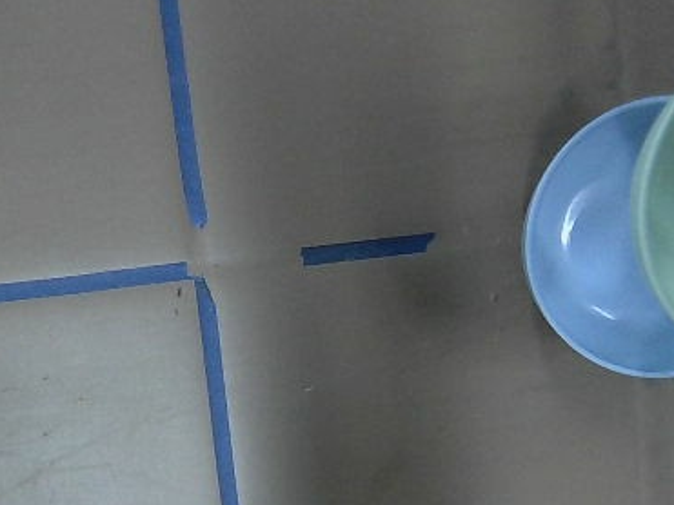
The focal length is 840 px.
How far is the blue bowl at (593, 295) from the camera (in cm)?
42.7
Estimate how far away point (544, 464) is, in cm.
48.3
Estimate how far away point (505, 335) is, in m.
0.47
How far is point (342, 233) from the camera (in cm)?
46.6
